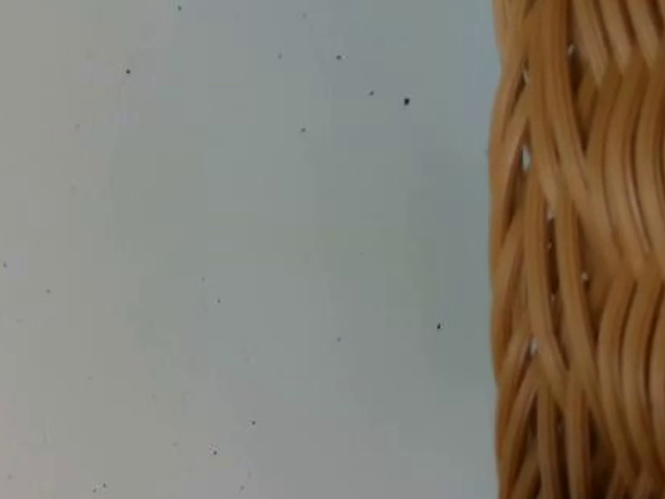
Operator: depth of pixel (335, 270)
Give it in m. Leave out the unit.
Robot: 0.29
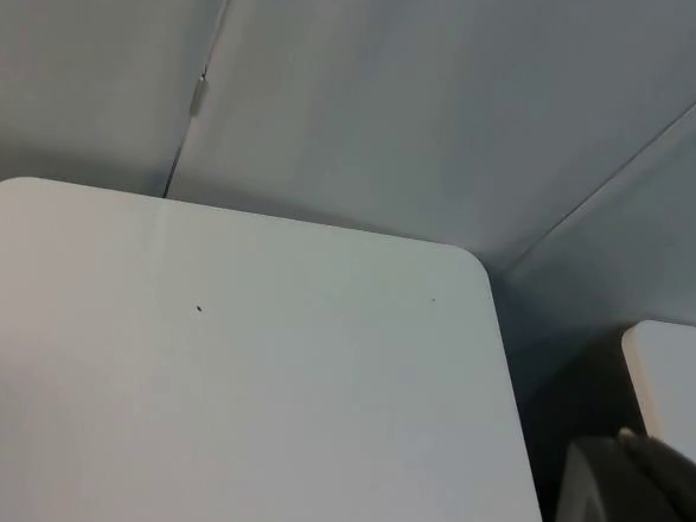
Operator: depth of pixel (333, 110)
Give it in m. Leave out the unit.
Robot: 0.64
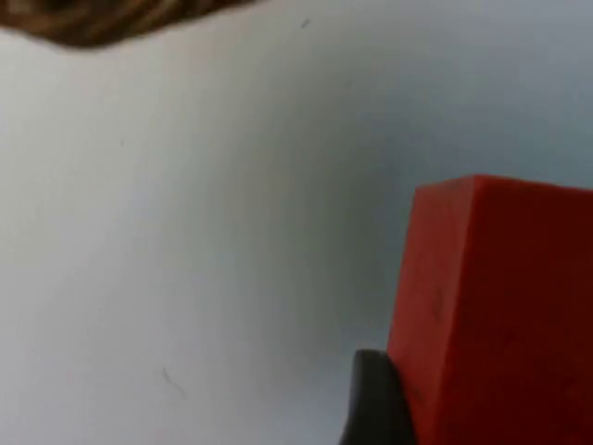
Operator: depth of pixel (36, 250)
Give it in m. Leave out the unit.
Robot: 0.22
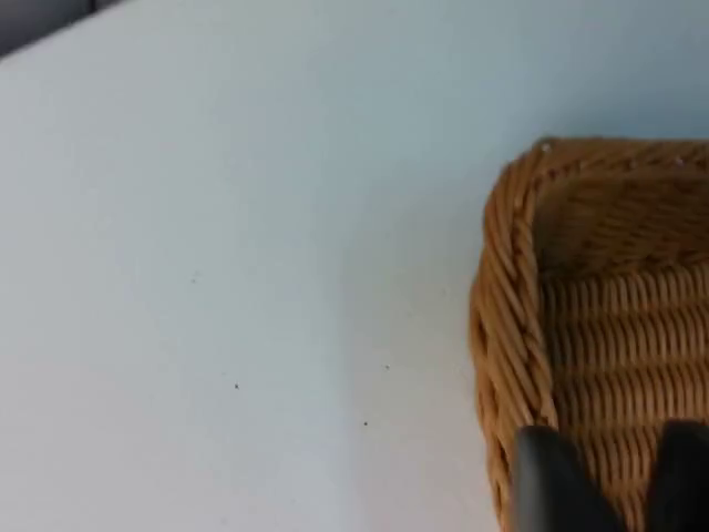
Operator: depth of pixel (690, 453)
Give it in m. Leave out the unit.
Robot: 0.11
